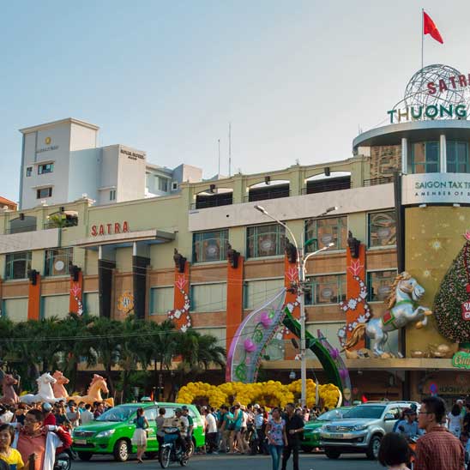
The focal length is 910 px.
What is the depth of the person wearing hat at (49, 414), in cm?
1385.9
